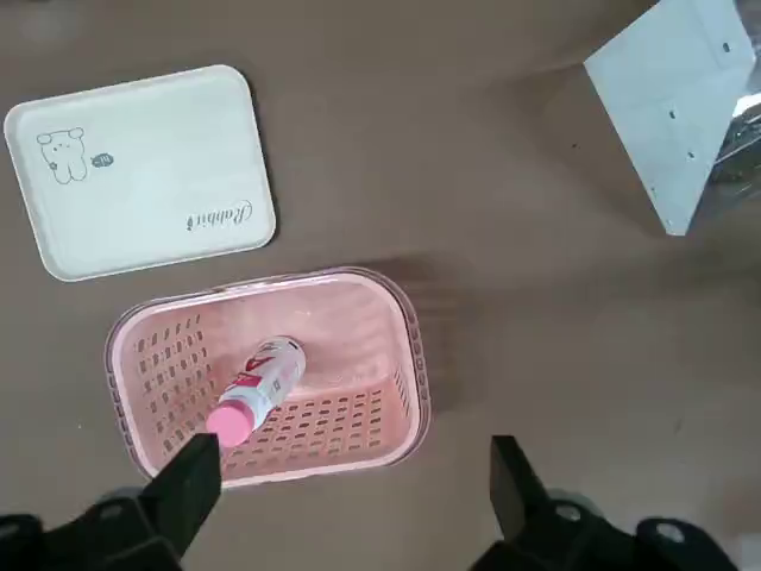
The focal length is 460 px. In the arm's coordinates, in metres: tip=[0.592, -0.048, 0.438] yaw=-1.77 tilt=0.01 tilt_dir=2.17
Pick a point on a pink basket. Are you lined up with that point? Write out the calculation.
Pink basket: at (358, 411)
Spot straight below the gripper: (385, 284)
Gap right in the image ≈ -0.032 m
Gap up in the image ≈ -0.145 m
Image right, in the arm's axes = (cos(yaw), sin(yaw)) = (cos(-1.77), sin(-1.77)) = (-0.198, -0.980)
Image up, in the arm's axes = (-sin(yaw), cos(yaw)) = (0.980, -0.198)
Move = gap right · image right + gap up · image up = -0.032 · (-0.198, -0.980) + (-0.145) · (0.980, -0.198) = (-0.136, 0.060) m
Target = tip + move = (0.592, -0.048) + (-0.136, 0.060) = (0.456, 0.012) m
Distance to move = √((-0.136)² + 0.060²) = 0.149 m
Lined up (within 0.02 m)? 0.149 ≥ 0.02, so no
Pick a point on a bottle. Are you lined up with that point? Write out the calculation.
Bottle: at (274, 371)
Spot straight below the gripper: (385, 284)
Gap right in the image ≈ -0.117 m
Gap up in the image ≈ -0.080 m
Image right, in the arm's axes = (cos(yaw), sin(yaw)) = (cos(-1.77), sin(-1.77)) = (-0.198, -0.980)
Image up, in the arm's axes = (-sin(yaw), cos(yaw)) = (0.980, -0.198)
Move = gap right · image right + gap up · image up = -0.117 · (-0.198, -0.980) + (-0.080) · (0.980, -0.198) = (-0.055, 0.131) m
Target = tip + move = (0.592, -0.048) + (-0.055, 0.131) = (0.537, 0.083) m
Distance to move = √((-0.055)² + 0.131²) = 0.142 m
Lined up (within 0.02 m)? 0.142 ≥ 0.02, so no
